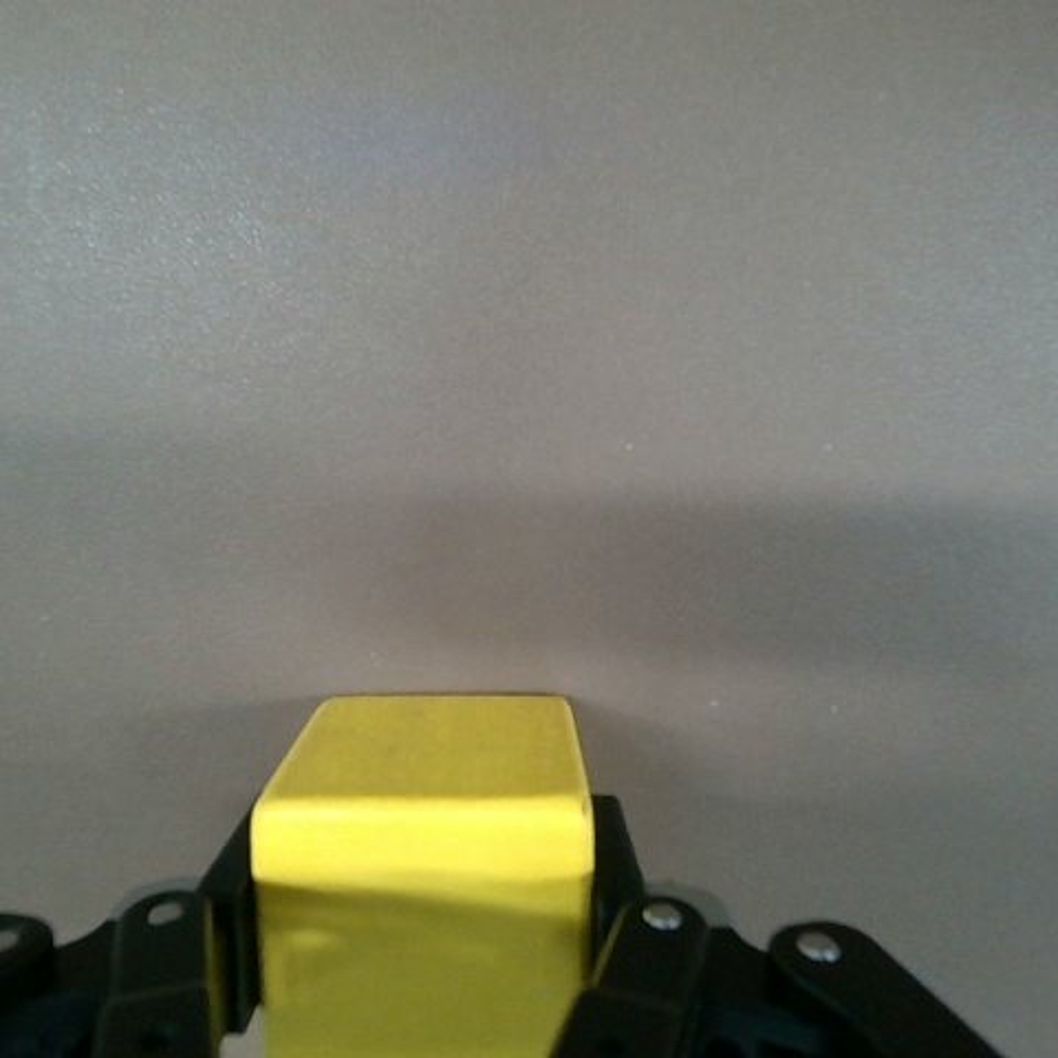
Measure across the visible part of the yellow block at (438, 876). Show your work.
Physical size ~ 4.9 cm
Edge pixels: (252, 876), (594, 876)
Size in the image = 594 - 252 = 342 px
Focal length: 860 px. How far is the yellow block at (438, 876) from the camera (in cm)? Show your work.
Depth = focal length * physical size / size in the image = 860 * 4.9 / 342 = 12.3 cm
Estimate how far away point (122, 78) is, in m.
0.15
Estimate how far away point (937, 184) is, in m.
0.15
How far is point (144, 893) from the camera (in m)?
0.12
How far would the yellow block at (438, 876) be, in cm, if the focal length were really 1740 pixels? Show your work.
Depth = focal length * physical size / size in the image = 1740 * 4.9 / 342 = 24.9 cm
